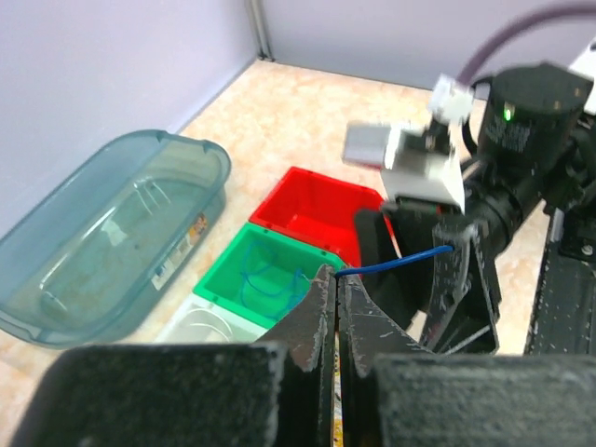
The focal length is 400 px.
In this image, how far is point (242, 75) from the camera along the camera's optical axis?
958 mm

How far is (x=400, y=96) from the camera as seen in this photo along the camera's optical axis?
0.817 metres

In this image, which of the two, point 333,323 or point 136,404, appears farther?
point 333,323

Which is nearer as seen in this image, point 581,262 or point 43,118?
point 581,262

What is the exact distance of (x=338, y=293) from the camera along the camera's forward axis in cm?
11.2

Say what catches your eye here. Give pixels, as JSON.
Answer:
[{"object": "blue cable", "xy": [395, 264]}]

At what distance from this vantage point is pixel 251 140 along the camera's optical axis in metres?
0.800

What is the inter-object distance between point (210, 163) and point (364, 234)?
0.460 metres

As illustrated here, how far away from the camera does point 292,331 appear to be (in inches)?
3.39

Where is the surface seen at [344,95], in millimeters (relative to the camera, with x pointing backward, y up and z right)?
(-848, 272, 99)

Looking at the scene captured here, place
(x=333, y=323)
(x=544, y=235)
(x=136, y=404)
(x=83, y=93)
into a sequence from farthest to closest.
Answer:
(x=83, y=93), (x=544, y=235), (x=333, y=323), (x=136, y=404)

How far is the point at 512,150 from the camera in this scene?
244mm

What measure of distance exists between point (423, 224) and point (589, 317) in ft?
1.267

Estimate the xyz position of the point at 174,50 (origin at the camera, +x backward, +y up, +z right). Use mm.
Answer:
(-816, 340, -241)

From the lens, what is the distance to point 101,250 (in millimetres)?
680

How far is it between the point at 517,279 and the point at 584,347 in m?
0.112

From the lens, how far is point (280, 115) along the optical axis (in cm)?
83.6

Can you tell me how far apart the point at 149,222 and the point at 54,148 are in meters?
0.181
